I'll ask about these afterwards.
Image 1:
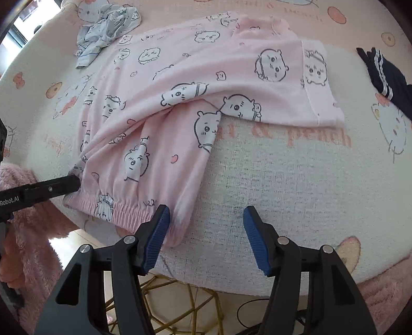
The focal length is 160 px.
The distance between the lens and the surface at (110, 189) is 151 millimetres.
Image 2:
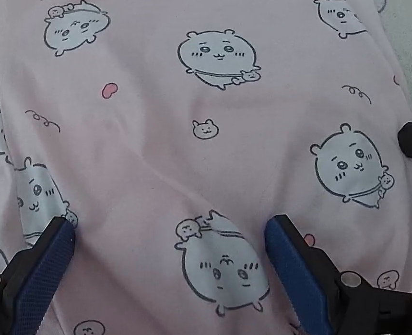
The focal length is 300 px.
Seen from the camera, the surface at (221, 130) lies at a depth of 134 millimetres.
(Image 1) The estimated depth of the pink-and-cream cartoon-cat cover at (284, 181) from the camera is 130 millimetres.
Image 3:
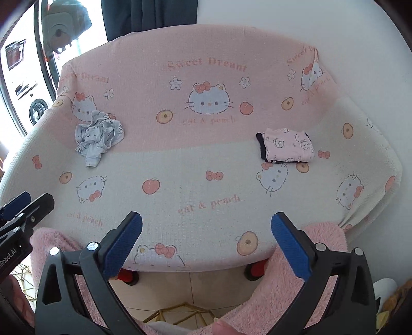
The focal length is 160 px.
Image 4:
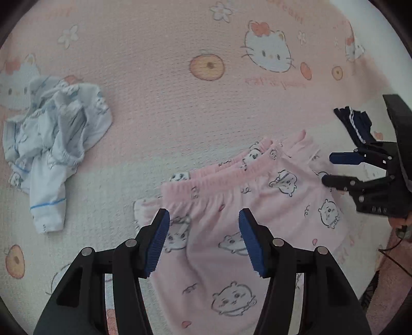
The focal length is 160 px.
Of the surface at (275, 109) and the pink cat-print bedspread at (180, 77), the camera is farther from the surface at (275, 109).
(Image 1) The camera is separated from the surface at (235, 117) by 152 millimetres.
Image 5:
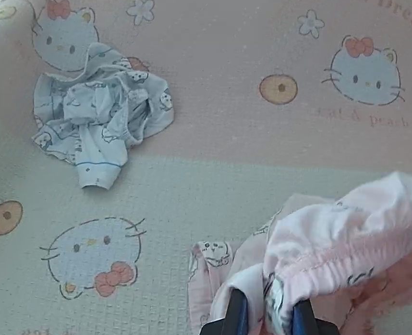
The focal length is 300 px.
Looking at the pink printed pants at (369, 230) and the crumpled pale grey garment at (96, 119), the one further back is the crumpled pale grey garment.
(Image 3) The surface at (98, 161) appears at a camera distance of 499 millimetres.
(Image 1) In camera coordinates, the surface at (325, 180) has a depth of 122 millimetres.
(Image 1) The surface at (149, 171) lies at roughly 148 millimetres from the camera.
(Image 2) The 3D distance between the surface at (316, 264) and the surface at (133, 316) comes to 69 millimetres.
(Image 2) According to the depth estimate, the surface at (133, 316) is 102 millimetres from the camera.
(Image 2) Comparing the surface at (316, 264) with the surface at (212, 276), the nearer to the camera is the surface at (316, 264).
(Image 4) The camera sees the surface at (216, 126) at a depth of 266 millimetres.
